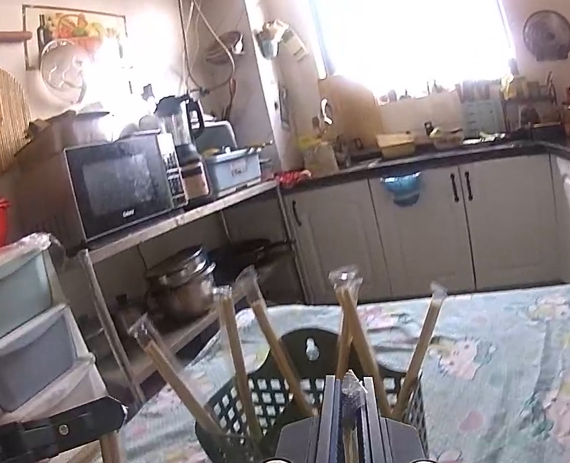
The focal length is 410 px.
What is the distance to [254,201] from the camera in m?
2.06

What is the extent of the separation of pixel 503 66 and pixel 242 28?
145.9cm

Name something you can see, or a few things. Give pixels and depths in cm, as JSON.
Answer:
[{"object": "microwave", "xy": [120, 187], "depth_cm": 115.0}]

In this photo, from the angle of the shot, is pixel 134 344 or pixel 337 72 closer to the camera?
pixel 134 344

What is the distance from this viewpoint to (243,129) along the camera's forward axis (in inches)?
88.82

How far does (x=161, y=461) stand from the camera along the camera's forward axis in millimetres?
430

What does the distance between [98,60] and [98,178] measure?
78.3 cm

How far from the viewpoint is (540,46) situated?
5.767 feet

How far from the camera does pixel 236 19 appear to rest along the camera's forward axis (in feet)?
7.00

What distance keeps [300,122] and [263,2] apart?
844 millimetres

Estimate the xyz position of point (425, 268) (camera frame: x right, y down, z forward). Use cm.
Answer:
(64.7, 16.4, 182.3)

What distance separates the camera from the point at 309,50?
2345 millimetres

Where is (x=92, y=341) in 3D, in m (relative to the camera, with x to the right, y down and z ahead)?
(-0.621, 0.321, 1.176)

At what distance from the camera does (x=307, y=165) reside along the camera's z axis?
236.6 cm

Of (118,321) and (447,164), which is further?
(447,164)

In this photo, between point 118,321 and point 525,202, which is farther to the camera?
point 525,202

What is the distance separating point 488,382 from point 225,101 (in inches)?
81.70

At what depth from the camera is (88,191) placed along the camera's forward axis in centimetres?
103.6
